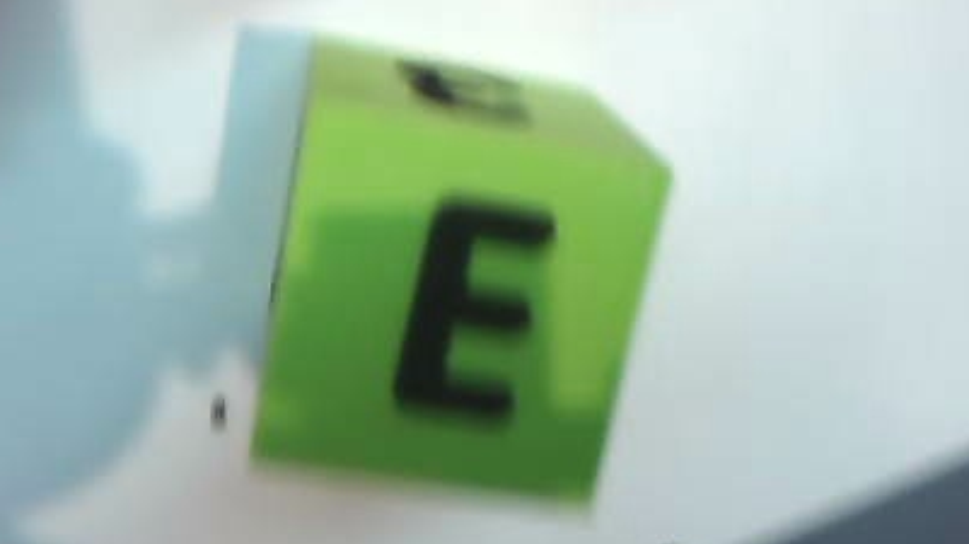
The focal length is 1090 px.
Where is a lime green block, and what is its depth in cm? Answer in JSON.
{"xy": [477, 213], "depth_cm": 14.4}
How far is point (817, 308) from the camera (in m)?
0.208
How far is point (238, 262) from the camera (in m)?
0.195
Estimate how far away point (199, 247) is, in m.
0.194
